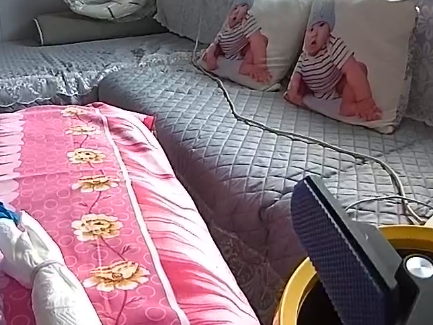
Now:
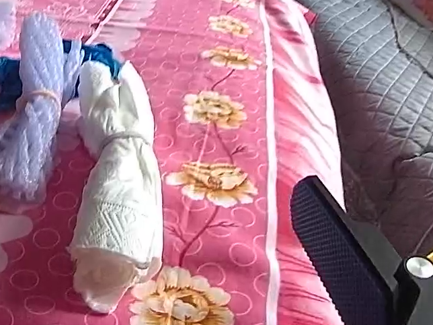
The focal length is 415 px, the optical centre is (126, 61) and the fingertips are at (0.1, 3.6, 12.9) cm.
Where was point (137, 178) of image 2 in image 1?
[66, 288]
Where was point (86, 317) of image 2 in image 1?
out of view
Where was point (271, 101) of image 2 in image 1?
[136, 207]
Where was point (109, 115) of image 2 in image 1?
[29, 254]
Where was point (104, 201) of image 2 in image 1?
[54, 308]
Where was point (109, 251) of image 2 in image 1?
out of view
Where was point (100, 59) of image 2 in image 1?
[2, 215]
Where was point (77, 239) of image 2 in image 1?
out of view
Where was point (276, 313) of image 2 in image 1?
out of view
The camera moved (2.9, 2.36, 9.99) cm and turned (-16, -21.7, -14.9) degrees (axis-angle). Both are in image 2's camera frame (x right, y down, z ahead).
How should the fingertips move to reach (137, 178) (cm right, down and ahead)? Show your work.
In image 1: (66, 288)
Lens distortion: too large to triangulate
Estimated depth ~ 20.1 cm
Right of the camera = (x - centre x) * depth / focal length = (137 - 126) * 20.1 / 415 = 0.5 cm
Down from the camera = (y - centre y) * depth / focal length = (178 - 61) * 20.1 / 415 = 5.7 cm
Offset = (right, down, depth) - fingertips = (0.5, 5.7, 20.1) - (0.1, 3.6, 12.9) = (0.4, 2.1, 7.2) cm
If I closed now, would that point be between the fingertips? no
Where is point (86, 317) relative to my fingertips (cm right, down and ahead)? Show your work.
In image 1: out of view, so can't triangulate
Estimated depth ~ 16.0 cm
Right of the camera ~ -1.8 cm
Down from the camera ~ 11.5 cm
Offset = (right, down, depth) - fingertips = (-1.8, 11.5, 16.0) - (0.1, 3.6, 12.9) = (-1.9, 7.9, 3.1) cm
If I closed now, would that point be between the fingertips? no
